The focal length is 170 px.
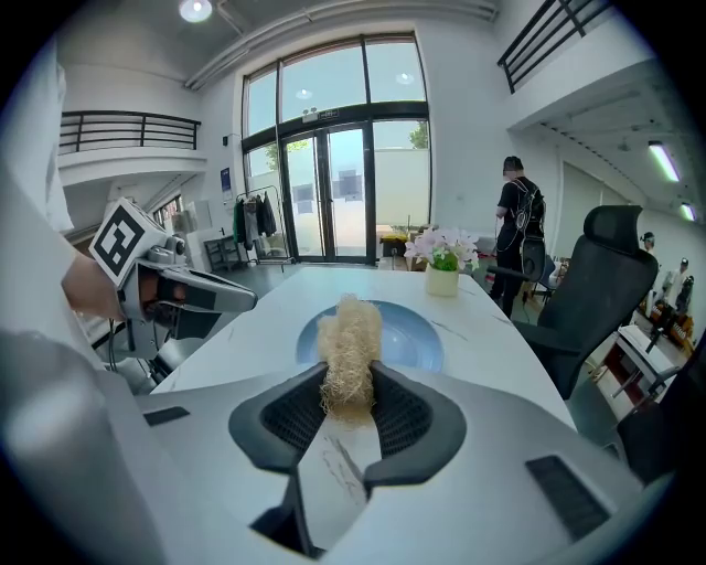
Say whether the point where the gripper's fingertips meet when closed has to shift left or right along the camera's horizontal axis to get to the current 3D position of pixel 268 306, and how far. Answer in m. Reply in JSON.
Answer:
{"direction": "left", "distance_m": 0.228}

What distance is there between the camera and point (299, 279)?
62.0 centimetres

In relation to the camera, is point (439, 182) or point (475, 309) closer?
point (475, 309)

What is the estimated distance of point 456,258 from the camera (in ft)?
1.252

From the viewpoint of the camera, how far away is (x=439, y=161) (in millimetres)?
1868

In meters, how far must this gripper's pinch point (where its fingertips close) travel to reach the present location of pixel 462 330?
0.337

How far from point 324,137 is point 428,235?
3.001 metres

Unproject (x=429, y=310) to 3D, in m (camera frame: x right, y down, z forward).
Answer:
(0.201, 0.078, 0.396)

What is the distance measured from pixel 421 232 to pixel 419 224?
1.884 ft

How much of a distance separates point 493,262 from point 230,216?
4.623 meters

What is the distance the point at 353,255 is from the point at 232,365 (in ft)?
9.339

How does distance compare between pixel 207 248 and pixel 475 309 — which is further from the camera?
pixel 207 248

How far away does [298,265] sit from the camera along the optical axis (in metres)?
3.198

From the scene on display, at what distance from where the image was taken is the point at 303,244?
3.190m

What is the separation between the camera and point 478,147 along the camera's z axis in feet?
5.260

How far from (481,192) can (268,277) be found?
3.564m

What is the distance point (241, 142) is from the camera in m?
2.480

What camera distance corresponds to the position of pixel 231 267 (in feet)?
10.500

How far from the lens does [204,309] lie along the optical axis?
0.457 feet

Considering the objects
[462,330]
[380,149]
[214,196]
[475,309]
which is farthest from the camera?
[214,196]

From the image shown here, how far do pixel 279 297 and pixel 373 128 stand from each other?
9.947 ft

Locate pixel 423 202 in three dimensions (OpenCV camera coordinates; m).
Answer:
(1.151, -1.229, 2.382)

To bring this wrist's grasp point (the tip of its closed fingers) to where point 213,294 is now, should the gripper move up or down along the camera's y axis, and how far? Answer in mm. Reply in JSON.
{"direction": "up", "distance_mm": 39}

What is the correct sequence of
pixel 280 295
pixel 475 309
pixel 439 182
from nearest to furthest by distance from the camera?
pixel 475 309, pixel 280 295, pixel 439 182

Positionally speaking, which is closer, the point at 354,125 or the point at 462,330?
the point at 462,330

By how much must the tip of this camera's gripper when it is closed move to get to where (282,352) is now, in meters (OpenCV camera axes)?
(-0.123, 0.087, 0.188)

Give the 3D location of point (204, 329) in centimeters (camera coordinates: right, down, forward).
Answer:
(-18.9, 6.4, 17.1)
